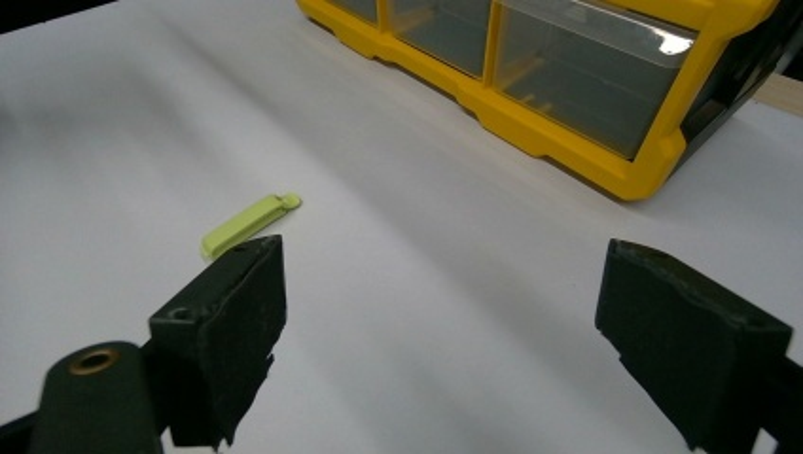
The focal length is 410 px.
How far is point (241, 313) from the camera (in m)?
0.08
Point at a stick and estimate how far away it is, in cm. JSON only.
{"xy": [249, 226], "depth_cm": 25.5}
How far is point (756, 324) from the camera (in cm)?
6.3
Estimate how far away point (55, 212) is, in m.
0.28
